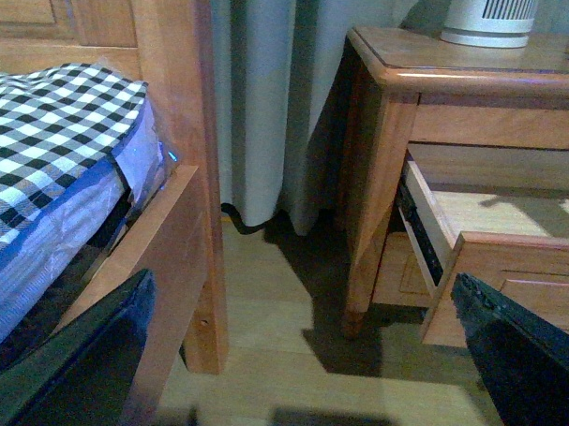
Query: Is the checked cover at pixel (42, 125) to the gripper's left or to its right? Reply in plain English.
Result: Left, as far as I can tell.
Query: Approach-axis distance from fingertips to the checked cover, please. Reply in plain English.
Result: 7.2 inches from the fingertips.
